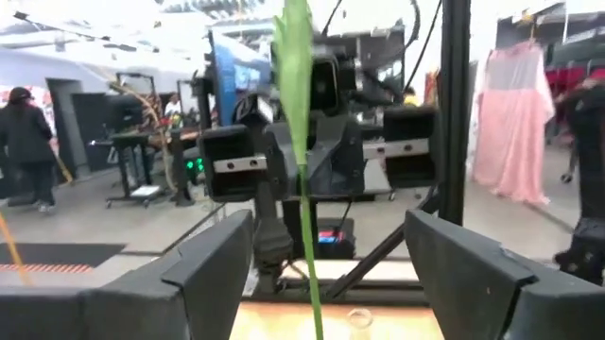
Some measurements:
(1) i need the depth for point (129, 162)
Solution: 4.23 metres
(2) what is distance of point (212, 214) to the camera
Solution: 3.64 metres
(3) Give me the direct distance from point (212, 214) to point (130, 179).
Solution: 1.56 metres
